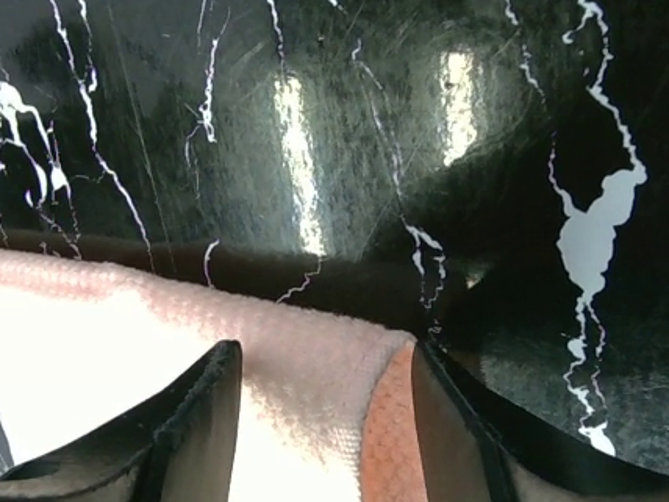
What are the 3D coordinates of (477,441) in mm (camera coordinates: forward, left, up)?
(85, -20, -27)

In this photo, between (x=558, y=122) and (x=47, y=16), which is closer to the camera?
(x=558, y=122)

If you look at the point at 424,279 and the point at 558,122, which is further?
the point at 424,279

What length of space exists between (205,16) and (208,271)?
7.5cm

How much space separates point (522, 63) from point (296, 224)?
0.233ft

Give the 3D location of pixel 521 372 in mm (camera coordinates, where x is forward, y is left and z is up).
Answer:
(144, -44, -29)

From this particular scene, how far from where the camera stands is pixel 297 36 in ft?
0.46

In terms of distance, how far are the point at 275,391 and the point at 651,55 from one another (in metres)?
0.10

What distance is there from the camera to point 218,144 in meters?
0.17

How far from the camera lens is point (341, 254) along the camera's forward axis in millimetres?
159

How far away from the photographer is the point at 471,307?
0.14m

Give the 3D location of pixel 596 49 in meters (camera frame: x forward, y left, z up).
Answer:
(0.109, -0.046, 0.036)

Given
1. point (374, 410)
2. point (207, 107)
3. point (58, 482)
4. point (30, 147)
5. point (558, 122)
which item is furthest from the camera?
point (30, 147)

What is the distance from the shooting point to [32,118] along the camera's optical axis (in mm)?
206

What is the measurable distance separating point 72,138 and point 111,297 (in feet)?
0.18

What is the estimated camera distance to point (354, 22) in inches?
5.18

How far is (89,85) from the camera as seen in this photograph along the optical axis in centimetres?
18.4

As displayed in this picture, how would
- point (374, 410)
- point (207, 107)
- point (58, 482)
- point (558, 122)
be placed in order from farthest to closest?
point (207, 107) → point (374, 410) → point (558, 122) → point (58, 482)

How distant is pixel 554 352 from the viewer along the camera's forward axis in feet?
0.45

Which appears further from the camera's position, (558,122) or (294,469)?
(294,469)

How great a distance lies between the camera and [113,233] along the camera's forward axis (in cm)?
20.9

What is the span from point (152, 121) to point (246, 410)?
86mm
